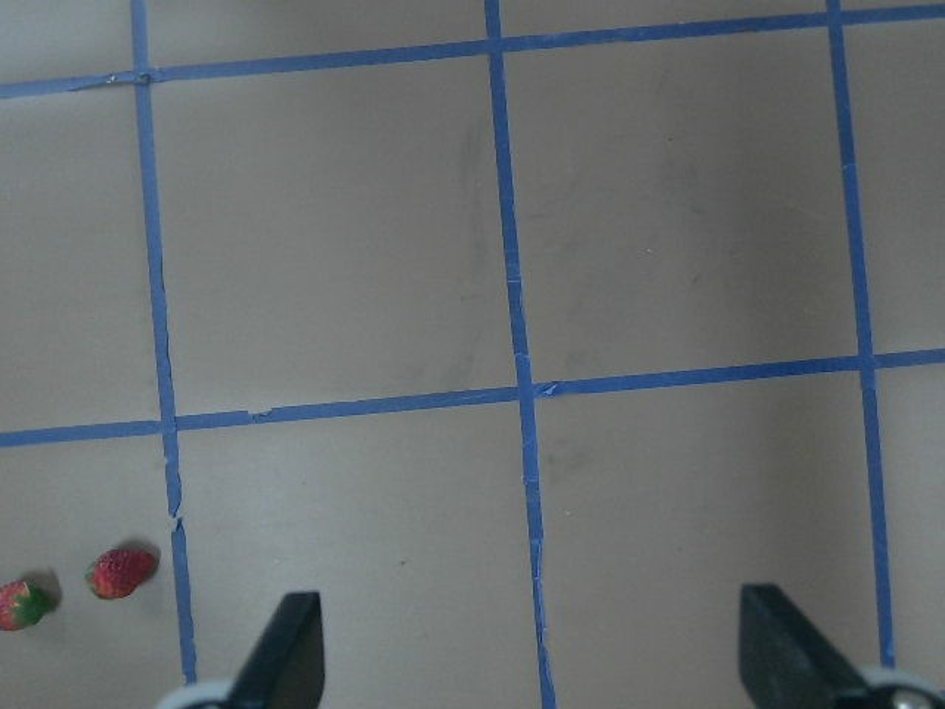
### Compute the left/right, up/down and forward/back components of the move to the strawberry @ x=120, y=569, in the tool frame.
left 9.6 inches, down 4.2 inches, forward 10.5 inches

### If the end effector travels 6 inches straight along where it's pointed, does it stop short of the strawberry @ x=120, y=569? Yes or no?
yes

